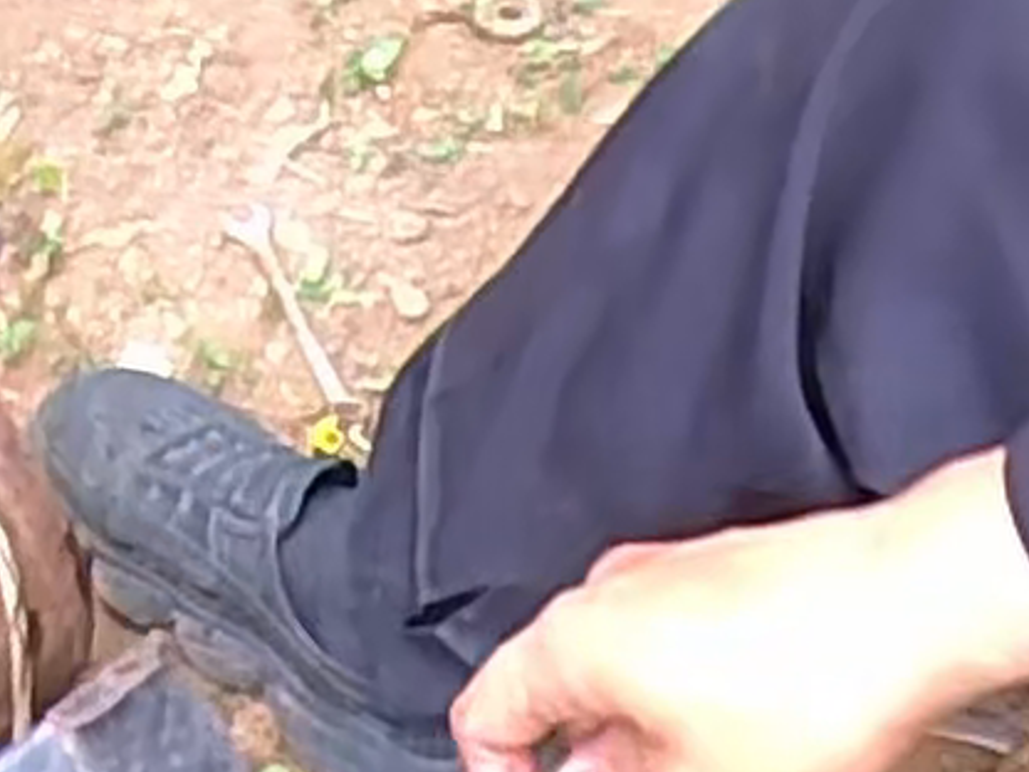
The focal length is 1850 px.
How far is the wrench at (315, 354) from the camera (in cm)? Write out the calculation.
Opposite edges: (247, 207), (337, 409)
Actual size parallel to the image plane ≈ 12.9 cm
Apparent size = √((337 − 247)² + (409 − 207)²) = 221 px
Depth = focal length × actual size ÷ apparent size = 1850 × 12.9 ÷ 221 = 108.0 cm
